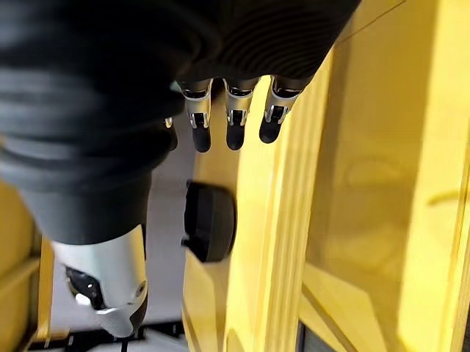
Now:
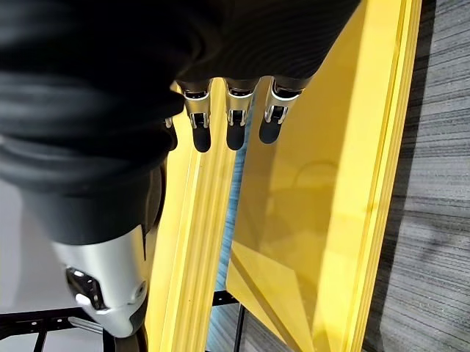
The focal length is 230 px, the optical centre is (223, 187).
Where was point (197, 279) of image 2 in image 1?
[282, 324]
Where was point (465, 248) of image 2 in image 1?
out of view
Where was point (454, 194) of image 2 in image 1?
out of view
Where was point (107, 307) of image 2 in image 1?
on the gripper
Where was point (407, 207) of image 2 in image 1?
out of view
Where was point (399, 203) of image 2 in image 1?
out of view
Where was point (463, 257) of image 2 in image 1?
out of view
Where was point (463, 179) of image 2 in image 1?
out of view
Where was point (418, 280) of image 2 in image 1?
out of view
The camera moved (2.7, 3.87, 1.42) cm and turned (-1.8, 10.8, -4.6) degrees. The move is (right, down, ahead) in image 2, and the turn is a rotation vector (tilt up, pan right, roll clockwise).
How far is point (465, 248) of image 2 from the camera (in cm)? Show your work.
In image 1: out of view, so can't triangulate
Depth by eye ≈ 39.6 cm
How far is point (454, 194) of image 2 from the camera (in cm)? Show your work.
In image 1: out of view, so can't triangulate
Depth by eye ≈ 41.6 cm
